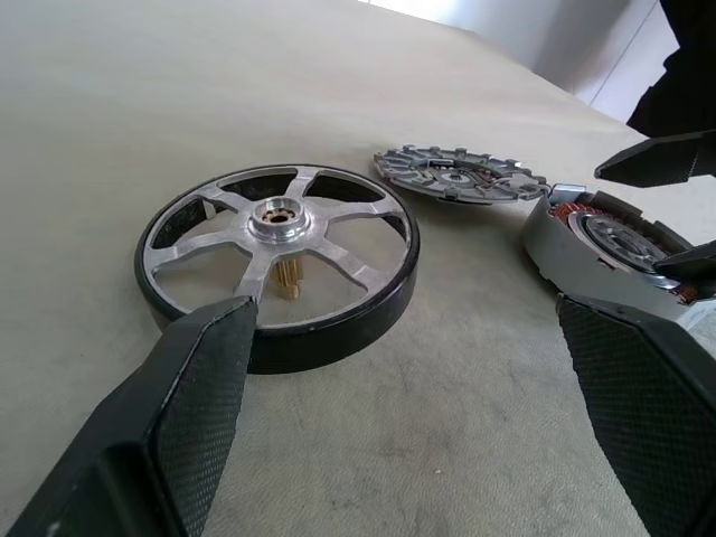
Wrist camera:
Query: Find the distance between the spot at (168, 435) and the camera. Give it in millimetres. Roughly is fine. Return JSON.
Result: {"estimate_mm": 59}
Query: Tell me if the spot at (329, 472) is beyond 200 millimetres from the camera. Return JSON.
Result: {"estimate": false}
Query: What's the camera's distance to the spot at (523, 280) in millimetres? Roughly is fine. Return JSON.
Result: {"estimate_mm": 197}
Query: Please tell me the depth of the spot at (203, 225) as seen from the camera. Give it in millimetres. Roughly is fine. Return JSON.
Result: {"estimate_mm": 157}
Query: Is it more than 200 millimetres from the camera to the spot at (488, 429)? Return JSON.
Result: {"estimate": false}
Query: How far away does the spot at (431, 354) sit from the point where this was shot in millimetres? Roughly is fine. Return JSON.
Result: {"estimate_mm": 143}
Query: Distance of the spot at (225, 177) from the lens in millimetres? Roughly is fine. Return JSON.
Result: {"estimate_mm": 154}
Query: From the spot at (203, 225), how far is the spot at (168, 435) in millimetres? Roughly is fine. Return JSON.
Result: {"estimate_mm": 110}
